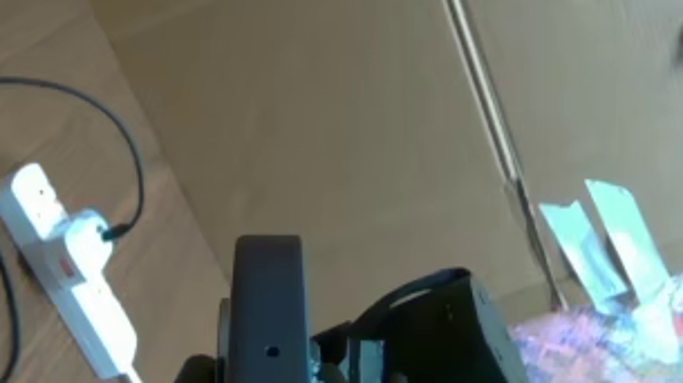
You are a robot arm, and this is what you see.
Hey, which is nearer the camera, the surface at (10, 45) or the surface at (294, 202)? Reply in plain English.
Answer: The surface at (10, 45).
If I'm looking through this camera, how far away is the surface at (169, 61)? Reply in plain English.
Answer: Maybe 945mm.
If I'm looking through this camera, how far away is the surface at (453, 258)? Reply in plain English.
Answer: Estimated at 1060mm.
How far does the surface at (424, 61) lie from the point of view of this shot? Reply in plain English.
Answer: The surface at (424, 61) sits about 943mm away.
